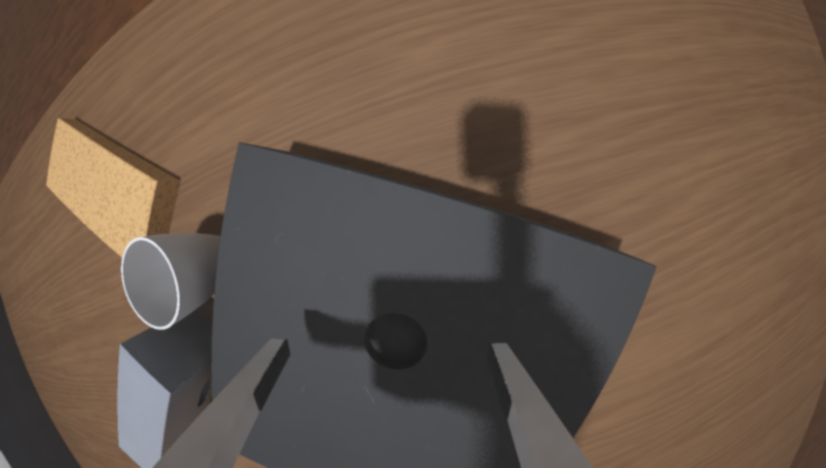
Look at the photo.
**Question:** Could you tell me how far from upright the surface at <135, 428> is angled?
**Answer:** Roughly 90 degrees

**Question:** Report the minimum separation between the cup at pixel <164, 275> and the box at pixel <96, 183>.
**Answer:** Roughly 0.035 meters

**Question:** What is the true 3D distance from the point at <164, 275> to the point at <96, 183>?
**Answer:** Roughly 0.120 meters

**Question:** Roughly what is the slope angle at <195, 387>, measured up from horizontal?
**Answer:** Roughly 90 degrees

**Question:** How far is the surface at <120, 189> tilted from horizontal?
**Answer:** Roughly 0 degrees

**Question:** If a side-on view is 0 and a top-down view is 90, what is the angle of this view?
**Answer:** Roughly 81 degrees

